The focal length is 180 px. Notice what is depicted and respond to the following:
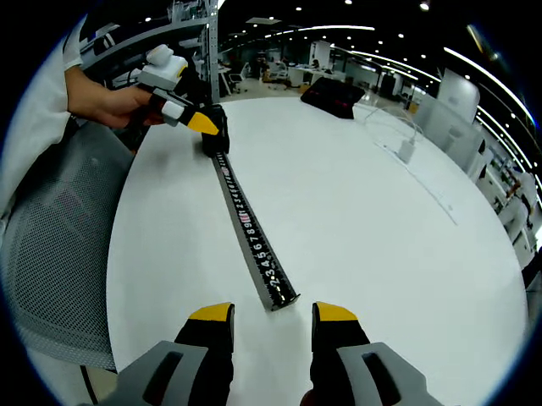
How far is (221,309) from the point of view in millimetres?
94

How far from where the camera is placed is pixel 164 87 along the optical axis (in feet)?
0.636

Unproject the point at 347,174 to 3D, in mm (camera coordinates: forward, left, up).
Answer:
(264, -119, 65)

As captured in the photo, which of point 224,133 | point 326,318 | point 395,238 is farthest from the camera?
point 224,133

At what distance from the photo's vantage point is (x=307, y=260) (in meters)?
0.173

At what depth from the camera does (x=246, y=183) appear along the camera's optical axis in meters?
0.240

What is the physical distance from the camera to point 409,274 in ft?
0.527

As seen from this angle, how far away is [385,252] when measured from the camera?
0.180 meters

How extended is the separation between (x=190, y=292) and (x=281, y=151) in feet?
0.843

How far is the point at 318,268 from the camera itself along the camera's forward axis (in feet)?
0.553

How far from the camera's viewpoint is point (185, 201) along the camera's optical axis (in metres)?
0.215

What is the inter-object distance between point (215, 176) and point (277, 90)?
4.057 m

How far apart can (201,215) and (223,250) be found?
0.189 ft

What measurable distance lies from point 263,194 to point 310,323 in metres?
0.159

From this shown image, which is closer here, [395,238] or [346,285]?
[346,285]

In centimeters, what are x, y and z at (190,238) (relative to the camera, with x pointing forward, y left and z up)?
(18.2, 9.1, -2.6)

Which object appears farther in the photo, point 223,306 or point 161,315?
point 161,315
